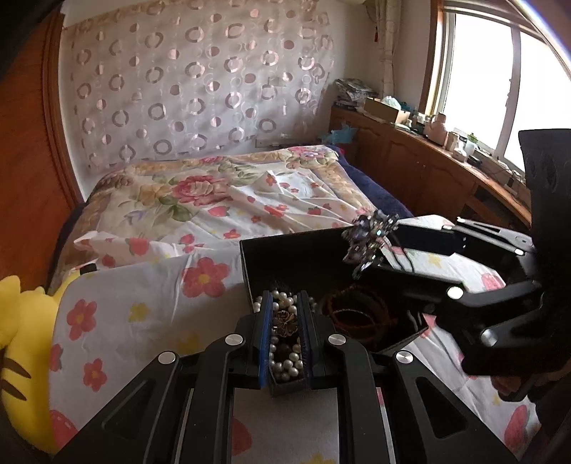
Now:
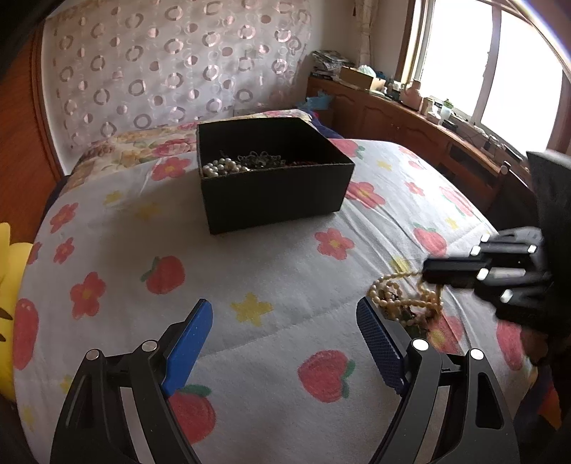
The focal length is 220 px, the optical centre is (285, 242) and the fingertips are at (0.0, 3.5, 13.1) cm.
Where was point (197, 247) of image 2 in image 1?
[258, 411]
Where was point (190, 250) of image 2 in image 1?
[251, 414]
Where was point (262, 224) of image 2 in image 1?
[326, 384]
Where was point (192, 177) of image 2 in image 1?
[236, 300]
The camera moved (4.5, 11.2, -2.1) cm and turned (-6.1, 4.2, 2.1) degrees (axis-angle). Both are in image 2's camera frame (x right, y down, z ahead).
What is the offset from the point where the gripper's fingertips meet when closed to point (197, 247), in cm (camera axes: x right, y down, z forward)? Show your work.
Same point in image 1: (258, 411)
Lens distortion: too large to triangulate
Estimated depth ≈ 16.7 cm
Right of the camera ≈ -7.1 cm
Down from the camera ≈ 0.4 cm
From the fingertips = (right, down, depth) - fingertips = (-7.1, 0.4, 16.7) - (0.0, 3.5, 13.1) = (-7.1, -3.1, 3.6) cm
Between the fingers? no
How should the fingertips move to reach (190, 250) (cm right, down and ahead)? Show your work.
Same point in image 1: (251, 414)
Lens distortion: too large to triangulate
Estimated depth ≈ 16.5 cm
Right of the camera ≈ -7.6 cm
Down from the camera ≈ 0.6 cm
From the fingertips = (right, down, depth) - fingertips = (-7.6, 0.6, 16.5) - (0.0, 3.5, 13.1) = (-7.6, -2.9, 3.4) cm
Between the fingers? no
